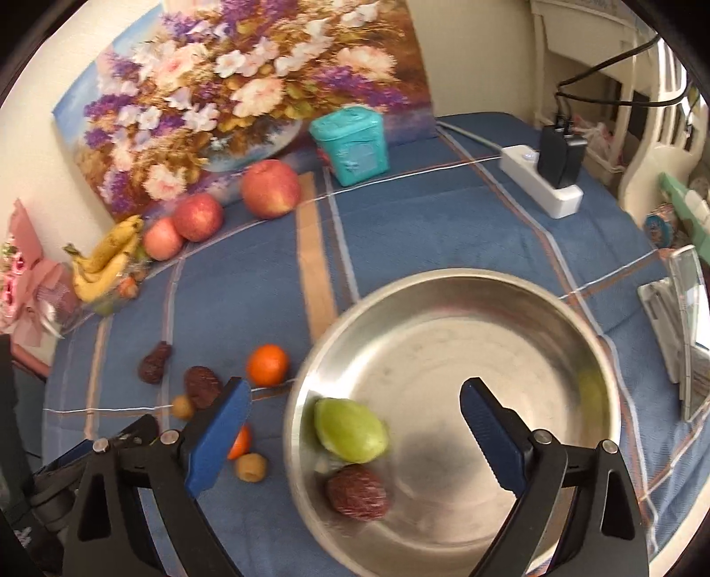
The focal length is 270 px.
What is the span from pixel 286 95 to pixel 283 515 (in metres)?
0.465

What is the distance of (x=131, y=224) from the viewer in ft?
0.983

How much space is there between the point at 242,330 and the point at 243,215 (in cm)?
19.2

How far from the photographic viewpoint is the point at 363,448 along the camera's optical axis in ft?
0.502

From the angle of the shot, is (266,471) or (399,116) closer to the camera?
(266,471)

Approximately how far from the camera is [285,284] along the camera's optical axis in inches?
10.32

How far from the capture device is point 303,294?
0.251m

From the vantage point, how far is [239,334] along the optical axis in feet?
0.820

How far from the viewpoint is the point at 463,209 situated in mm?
258

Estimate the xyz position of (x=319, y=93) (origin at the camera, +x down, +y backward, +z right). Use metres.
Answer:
(-0.288, -0.288, -0.048)

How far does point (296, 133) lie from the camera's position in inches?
12.91

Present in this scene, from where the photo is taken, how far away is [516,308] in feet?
0.597

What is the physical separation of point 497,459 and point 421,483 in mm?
107

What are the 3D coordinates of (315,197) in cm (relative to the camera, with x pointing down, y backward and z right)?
(-13.8, -32.9, -4.9)

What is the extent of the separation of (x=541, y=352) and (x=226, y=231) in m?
0.396

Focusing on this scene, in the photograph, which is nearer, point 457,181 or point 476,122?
point 457,181

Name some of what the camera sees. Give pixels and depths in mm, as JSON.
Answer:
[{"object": "green fruit", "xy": [351, 429], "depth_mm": 158}, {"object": "white power strip", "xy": [542, 189], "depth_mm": 231}, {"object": "dark wrinkled date", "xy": [358, 494], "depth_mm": 139}, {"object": "steel bowl", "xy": [457, 284], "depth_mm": 195}]

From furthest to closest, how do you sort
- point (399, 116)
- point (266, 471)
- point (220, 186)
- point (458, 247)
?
point (220, 186) > point (399, 116) > point (458, 247) > point (266, 471)
